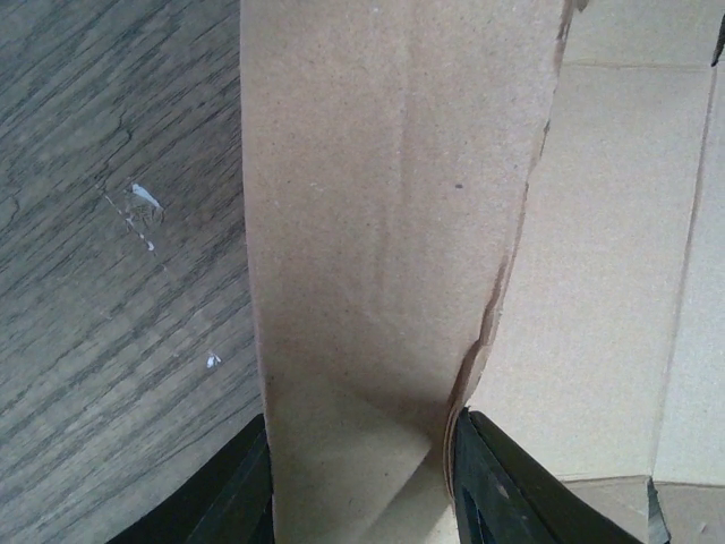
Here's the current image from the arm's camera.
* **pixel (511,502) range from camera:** 6.2 centimetres
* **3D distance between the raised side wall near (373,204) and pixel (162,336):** 12.1 centimetres
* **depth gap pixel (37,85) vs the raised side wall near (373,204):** 6.6 centimetres
